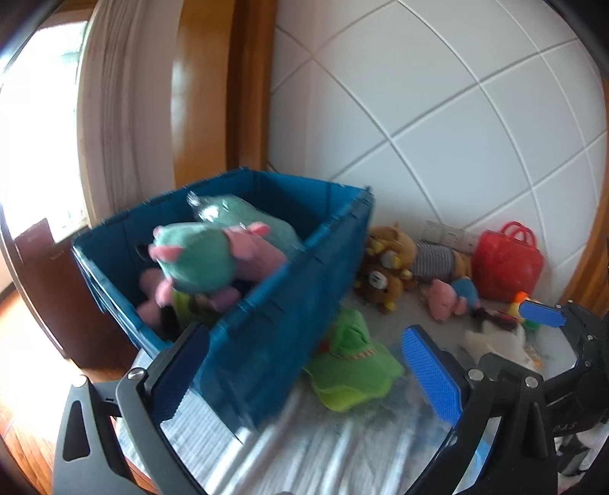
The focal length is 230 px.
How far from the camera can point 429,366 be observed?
0.081 meters

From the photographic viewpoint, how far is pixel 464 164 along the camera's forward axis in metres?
0.613

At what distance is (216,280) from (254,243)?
7.7cm

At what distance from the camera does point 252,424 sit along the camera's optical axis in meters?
0.240

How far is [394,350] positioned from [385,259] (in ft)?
0.778

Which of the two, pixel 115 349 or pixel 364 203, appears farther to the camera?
pixel 115 349

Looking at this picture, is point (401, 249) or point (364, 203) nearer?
point (364, 203)

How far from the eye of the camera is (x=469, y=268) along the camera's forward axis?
655mm

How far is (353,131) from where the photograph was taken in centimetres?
70.4

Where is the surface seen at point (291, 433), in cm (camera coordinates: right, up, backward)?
(-2.3, -31.4, -33.3)

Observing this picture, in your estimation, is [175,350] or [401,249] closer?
[175,350]

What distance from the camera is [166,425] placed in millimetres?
301

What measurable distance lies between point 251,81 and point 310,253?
27.76 inches

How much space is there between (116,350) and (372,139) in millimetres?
1858

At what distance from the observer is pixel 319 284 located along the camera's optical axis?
291mm

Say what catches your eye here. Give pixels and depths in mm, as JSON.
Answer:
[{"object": "pig plush", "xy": [204, 263], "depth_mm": 247}, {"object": "green plush", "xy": [353, 363], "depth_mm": 358}, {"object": "blue bin", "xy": [289, 304], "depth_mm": 228}]

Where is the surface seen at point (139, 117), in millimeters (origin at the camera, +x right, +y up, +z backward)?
(-976, 833, -941)

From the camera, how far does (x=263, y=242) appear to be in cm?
33.2
